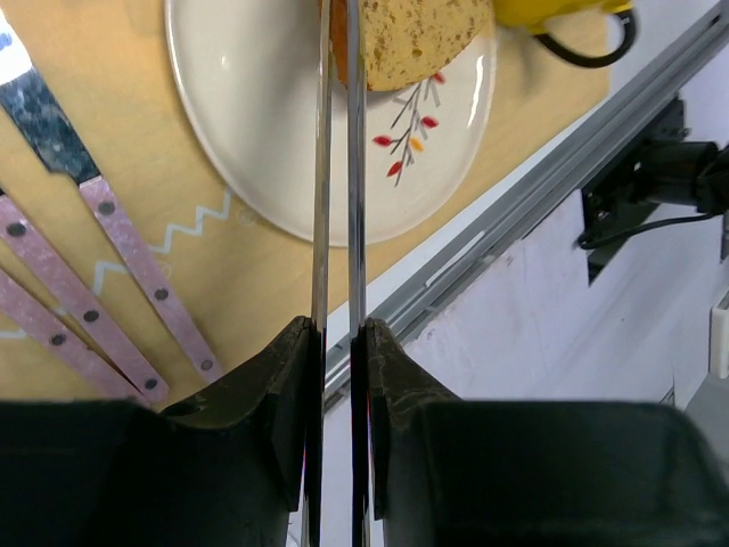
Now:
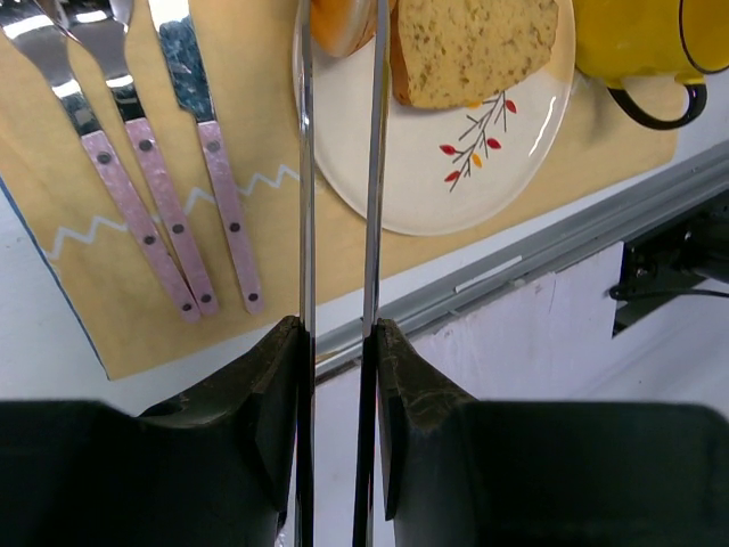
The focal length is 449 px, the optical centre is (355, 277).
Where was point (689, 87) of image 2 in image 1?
[620, 14]
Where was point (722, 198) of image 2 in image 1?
[659, 121]
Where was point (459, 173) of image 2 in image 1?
[401, 164]
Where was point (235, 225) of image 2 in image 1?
[161, 291]
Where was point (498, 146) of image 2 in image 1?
[435, 124]
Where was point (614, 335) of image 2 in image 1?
[590, 283]
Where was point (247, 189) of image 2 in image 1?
[164, 246]
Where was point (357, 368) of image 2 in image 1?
[344, 400]
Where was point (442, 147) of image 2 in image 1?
[376, 140]
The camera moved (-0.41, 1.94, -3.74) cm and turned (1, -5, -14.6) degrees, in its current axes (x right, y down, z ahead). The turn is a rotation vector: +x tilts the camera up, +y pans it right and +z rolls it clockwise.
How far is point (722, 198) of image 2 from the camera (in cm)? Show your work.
Match in image 1: (659, 121)
Lens distortion: small
With the camera's turn undone = (659, 121) rotated by (-1, 5, 14.6) degrees = (749, 211)
Parallax in x = 749 - 722 = 27 px
Pixels from centre = 749 - 355 = 394 px
Depth = (focal length · move right - pixels from centre · move ahead) / parallax = (449 · (-0.41) - 394 · (-3.74)) / 27 = (-184.09 - (-1473.56)) / 27 = 1289.47 / 27 = 47.8 cm
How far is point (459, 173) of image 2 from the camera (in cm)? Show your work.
Match in image 1: (401, 164)
Lens distortion: small
With the camera's turn undone = (401, 164) rotated by (-1, 5, 14.6) degrees = (467, 191)
Parallax in y = 191 - 173 = 18 px
Pixels from centre = 191 - 277 = -86 px
Depth = (focal length · move down - pixels from centre · move ahead) / parallax = (449 · 1.94 - (-86) · (-3.74)) / 18 = (871.06 - 321.64) / 18 = 549.42 / 18 = 30.5 cm
